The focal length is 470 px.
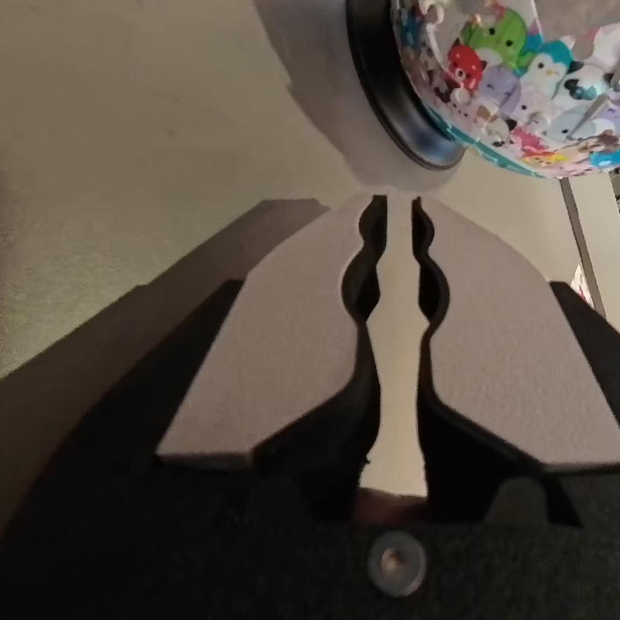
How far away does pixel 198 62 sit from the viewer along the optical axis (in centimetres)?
12.2

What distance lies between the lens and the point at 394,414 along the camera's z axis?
163 millimetres

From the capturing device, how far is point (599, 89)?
109 millimetres

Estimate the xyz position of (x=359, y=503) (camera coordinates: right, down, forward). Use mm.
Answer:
(17, 55, 147)

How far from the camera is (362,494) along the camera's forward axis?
5.87 inches

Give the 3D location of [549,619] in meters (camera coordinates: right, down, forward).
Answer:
(0.024, 0.029, 0.047)

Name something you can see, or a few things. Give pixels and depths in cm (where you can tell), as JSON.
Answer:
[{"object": "black ring stand", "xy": [374, 66]}, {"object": "ball", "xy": [568, 54], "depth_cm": 10.6}]

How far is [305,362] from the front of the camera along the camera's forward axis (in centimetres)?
8.0

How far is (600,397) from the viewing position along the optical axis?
0.219 feet

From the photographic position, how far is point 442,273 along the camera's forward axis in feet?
0.302

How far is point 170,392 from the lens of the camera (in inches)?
3.12
